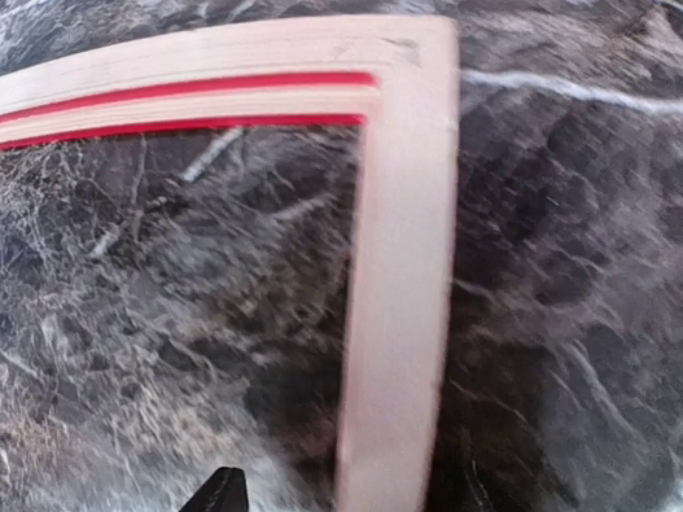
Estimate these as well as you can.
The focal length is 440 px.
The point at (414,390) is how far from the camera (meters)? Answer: 0.081
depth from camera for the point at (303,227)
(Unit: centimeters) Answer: 10.8
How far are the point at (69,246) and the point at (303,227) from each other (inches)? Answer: 3.1
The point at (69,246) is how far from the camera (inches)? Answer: 4.9
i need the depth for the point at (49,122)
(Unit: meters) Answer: 0.119
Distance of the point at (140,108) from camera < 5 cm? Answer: Nope
